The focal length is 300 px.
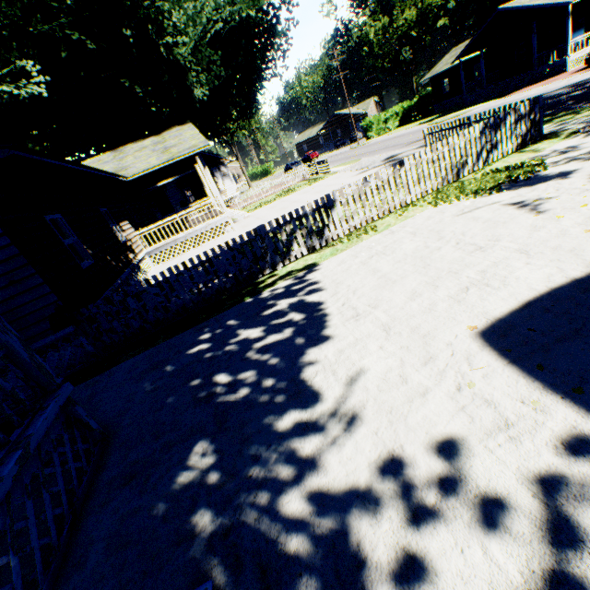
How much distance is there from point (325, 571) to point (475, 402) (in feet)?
6.07

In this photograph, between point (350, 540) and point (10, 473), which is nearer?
point (350, 540)

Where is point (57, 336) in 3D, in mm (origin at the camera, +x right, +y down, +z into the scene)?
(-5397, 933, 6707)

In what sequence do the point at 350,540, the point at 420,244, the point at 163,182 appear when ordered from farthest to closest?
the point at 163,182, the point at 420,244, the point at 350,540

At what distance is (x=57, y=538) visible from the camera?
10.3 ft

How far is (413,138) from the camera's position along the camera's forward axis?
23984 millimetres

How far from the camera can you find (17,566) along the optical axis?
255 centimetres

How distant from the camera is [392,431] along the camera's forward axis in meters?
2.78

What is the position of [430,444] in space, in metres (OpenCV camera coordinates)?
(1.17, 1.29, 2.55)

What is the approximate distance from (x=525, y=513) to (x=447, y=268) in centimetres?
366

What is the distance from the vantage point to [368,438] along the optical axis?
2812 millimetres

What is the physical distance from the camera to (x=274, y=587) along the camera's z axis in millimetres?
2096

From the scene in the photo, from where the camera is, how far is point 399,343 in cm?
379

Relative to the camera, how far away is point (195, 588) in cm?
227

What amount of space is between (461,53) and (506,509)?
137 ft

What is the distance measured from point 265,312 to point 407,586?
4639mm

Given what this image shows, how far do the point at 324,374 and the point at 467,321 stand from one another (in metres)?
1.91

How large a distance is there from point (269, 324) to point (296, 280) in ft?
5.63

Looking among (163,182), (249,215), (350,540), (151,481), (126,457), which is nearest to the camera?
(350,540)

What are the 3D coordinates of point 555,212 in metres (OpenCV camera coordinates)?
(4.57, -1.45, 5.18)

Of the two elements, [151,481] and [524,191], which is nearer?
[151,481]

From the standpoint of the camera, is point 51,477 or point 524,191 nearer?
point 51,477

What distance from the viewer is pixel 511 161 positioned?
872 cm
